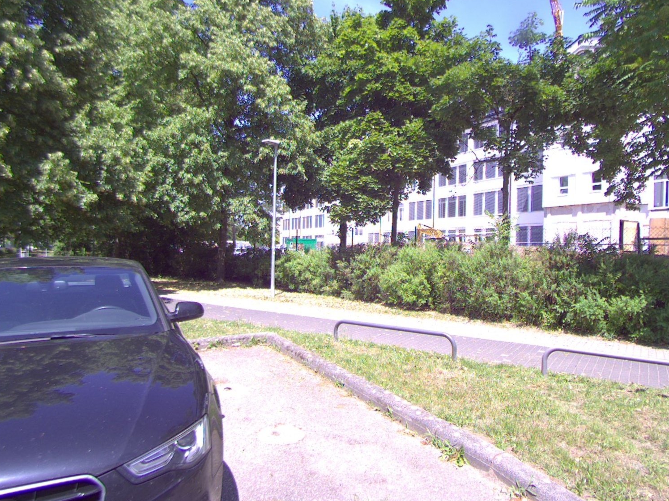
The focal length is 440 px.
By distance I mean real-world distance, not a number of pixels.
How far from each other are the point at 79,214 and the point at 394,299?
8013mm

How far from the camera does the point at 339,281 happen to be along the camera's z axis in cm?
1344

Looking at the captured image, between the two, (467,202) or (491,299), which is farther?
(467,202)

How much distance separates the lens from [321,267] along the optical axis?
1371cm

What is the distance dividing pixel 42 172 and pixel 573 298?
11.0 metres

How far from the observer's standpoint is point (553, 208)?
135 feet

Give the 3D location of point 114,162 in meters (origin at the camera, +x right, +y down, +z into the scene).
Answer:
(-5.05, -1.94, 10.31)

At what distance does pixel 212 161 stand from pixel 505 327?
33.3ft

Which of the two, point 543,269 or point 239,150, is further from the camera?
point 239,150

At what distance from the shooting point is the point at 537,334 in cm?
798

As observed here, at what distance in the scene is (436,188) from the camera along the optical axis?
2393 inches

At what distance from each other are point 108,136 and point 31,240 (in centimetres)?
274

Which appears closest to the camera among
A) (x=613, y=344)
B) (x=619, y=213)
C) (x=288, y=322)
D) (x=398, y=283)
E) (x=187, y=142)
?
(x=613, y=344)

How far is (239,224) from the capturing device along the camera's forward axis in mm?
15458

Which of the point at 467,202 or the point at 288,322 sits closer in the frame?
the point at 288,322

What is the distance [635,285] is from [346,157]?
7.84 metres

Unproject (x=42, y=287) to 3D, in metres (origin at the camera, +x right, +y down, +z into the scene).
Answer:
(-1.92, 0.23, 2.96)

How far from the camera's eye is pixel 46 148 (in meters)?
10.1

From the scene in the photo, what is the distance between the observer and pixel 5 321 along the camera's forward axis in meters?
3.47

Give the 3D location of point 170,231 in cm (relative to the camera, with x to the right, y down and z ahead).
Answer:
(-884, -99, 2405)

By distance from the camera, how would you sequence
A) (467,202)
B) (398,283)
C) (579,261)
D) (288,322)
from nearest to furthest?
(288,322)
(579,261)
(398,283)
(467,202)

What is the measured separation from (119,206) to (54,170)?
7.87ft

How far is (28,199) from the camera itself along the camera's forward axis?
32.8 feet
